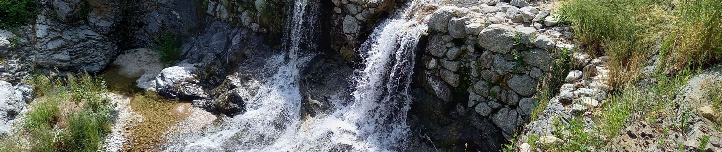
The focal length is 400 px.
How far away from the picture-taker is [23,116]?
241 inches

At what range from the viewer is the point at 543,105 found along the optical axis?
3.82m

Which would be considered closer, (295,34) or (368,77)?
(368,77)

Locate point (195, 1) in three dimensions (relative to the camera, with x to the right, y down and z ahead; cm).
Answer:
(-365, -165, 886)

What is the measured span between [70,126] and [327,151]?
359 cm

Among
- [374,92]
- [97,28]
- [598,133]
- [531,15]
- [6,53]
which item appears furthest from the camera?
[97,28]

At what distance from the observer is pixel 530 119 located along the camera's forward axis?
13.3 feet

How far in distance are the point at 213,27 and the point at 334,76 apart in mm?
3490

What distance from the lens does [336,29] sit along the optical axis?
682 cm

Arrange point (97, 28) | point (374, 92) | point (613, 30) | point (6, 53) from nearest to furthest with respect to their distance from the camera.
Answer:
point (613, 30)
point (374, 92)
point (6, 53)
point (97, 28)

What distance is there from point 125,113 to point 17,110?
4.82 feet

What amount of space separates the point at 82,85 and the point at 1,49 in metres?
1.53

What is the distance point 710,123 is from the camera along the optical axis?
252 cm

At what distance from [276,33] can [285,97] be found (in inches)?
62.9

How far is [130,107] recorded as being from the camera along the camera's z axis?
270 inches

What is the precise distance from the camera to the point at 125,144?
5.87m

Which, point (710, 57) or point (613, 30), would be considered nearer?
point (710, 57)

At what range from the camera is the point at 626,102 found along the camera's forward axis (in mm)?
3100

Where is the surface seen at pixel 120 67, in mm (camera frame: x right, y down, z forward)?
(-4974, -177, 8320)

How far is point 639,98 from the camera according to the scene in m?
3.06

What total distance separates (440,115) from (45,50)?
739 cm

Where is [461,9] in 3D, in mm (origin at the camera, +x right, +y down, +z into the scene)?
(1266, -843, 5082)

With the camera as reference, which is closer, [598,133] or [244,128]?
[598,133]
